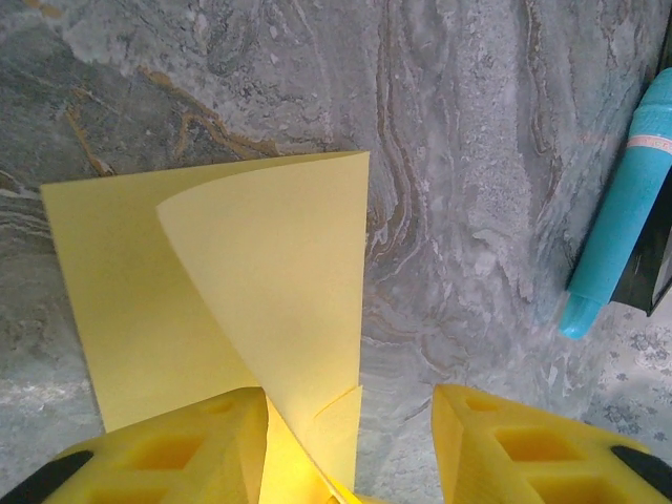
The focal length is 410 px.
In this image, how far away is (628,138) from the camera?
1.187 feet

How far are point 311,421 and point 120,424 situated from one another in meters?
0.077

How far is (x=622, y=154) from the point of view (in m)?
0.363

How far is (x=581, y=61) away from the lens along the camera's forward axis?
256 mm

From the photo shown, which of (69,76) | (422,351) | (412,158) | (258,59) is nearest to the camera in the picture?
(69,76)

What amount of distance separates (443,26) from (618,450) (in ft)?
0.512

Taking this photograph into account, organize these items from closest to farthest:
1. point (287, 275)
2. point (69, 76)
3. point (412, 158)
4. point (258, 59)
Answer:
1. point (69, 76)
2. point (258, 59)
3. point (287, 275)
4. point (412, 158)

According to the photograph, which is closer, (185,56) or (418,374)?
(185,56)

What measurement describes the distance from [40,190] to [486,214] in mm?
200

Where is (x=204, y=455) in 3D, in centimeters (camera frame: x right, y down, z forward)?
(-2.1, 3.1, 6.4)

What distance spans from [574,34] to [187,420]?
0.930 ft

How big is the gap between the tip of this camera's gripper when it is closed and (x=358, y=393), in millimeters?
102

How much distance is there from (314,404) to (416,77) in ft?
0.448

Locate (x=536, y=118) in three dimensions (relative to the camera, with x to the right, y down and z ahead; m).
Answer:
(0.112, -0.077, 0.235)

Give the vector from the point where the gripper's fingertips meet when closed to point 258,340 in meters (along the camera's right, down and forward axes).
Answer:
(-0.029, -0.005, 0.047)

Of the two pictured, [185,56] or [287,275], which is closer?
[185,56]

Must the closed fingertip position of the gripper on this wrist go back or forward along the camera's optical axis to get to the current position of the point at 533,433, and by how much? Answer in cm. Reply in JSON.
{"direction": "back", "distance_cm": 2.3}

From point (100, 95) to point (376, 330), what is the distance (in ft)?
0.449

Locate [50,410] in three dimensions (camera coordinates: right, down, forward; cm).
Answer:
(-7.3, 4.0, 10.3)

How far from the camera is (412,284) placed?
195 mm

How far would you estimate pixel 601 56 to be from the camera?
27.4 cm

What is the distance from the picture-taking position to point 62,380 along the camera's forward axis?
10.3 cm

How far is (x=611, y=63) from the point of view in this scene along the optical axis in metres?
0.290

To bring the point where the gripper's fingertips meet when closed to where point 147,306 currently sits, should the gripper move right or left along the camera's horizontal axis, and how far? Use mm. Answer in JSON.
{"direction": "left", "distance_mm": 53}

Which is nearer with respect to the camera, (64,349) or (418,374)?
(64,349)

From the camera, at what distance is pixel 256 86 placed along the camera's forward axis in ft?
0.382

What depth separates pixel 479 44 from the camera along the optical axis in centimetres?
18.1
